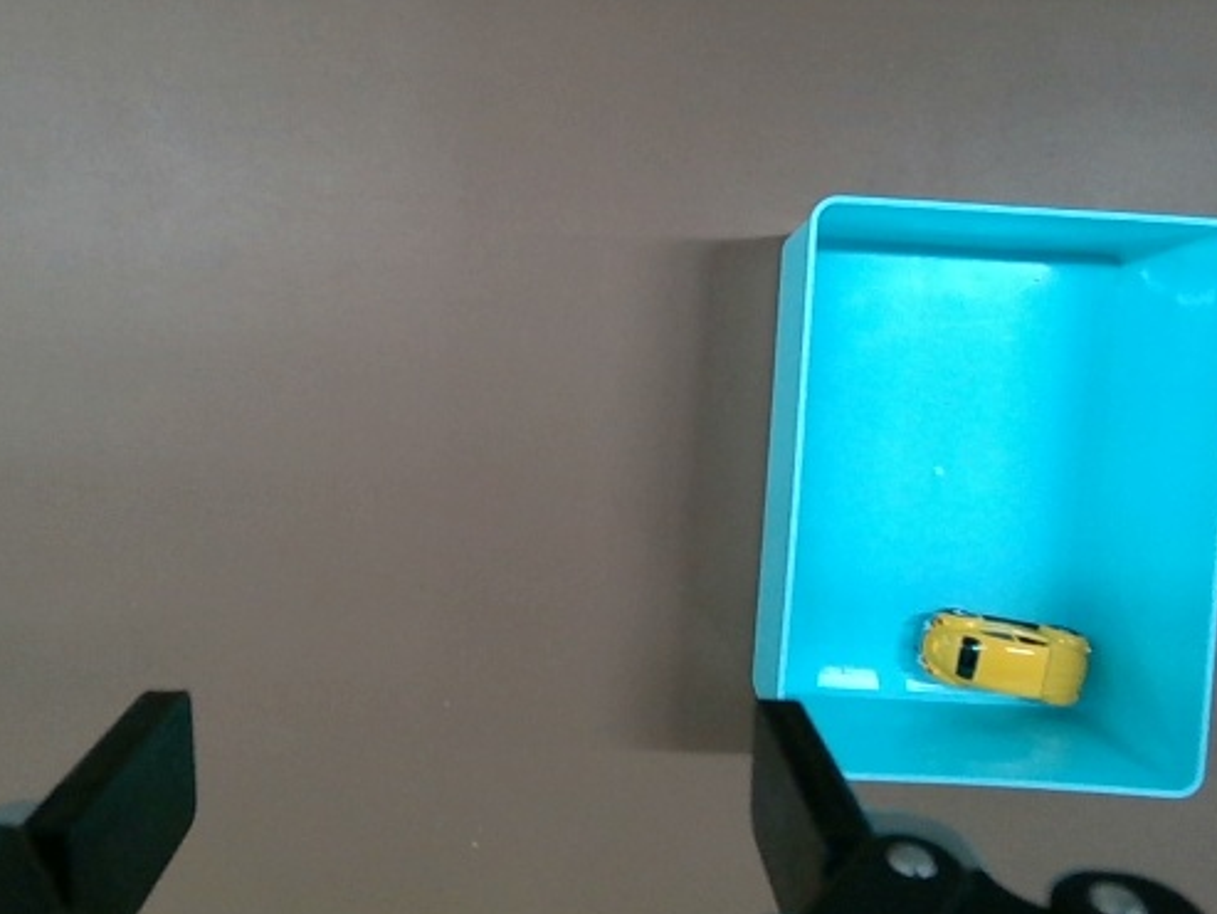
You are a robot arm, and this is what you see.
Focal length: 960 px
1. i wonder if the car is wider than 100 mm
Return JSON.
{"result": false}
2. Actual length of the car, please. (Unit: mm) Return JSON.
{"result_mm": 104}
